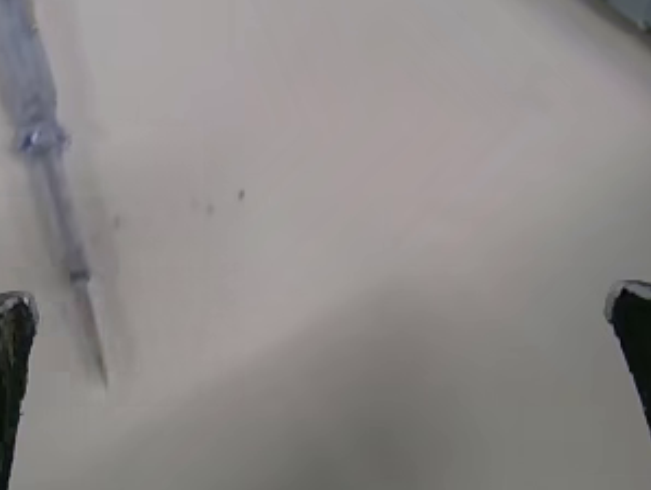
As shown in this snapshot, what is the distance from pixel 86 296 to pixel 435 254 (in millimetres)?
76

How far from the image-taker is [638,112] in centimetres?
23.8

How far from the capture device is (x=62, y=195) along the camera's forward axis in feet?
0.60

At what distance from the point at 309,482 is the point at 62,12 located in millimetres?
142

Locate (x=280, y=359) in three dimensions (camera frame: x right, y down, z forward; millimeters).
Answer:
(-8, 23, 169)

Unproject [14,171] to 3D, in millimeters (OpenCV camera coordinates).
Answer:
(-69, -16, 186)

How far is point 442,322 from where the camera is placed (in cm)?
17.9

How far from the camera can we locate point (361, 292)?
18.1cm

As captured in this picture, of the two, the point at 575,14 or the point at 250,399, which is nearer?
the point at 250,399

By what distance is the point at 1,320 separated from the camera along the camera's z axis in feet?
0.30

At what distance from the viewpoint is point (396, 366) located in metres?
0.17

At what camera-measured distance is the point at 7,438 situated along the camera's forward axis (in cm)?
9.1

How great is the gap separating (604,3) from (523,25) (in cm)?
3.2

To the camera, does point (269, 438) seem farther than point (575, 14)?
No

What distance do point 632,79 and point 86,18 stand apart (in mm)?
152

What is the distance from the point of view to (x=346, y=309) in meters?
0.18

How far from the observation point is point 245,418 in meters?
0.16

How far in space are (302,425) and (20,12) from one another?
0.14 meters

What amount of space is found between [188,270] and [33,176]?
42mm

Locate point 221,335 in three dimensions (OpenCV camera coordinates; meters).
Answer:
(-0.020, 0.018, 0.169)
